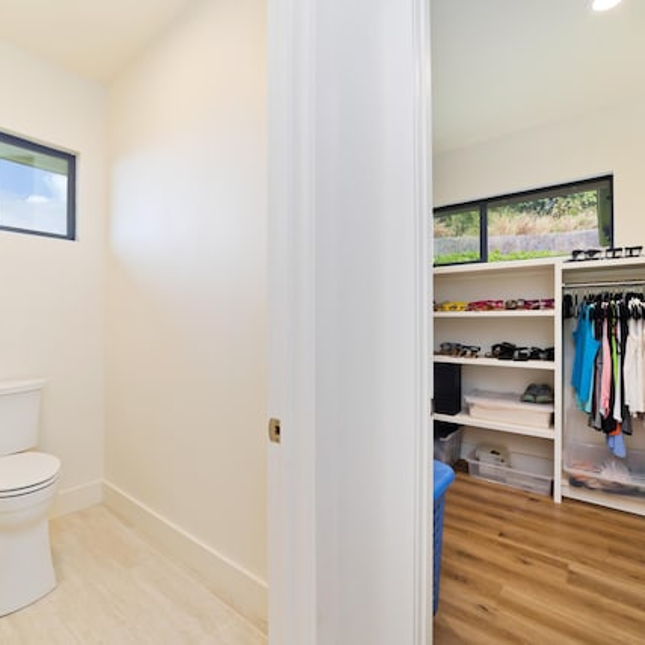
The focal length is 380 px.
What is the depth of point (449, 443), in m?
3.102
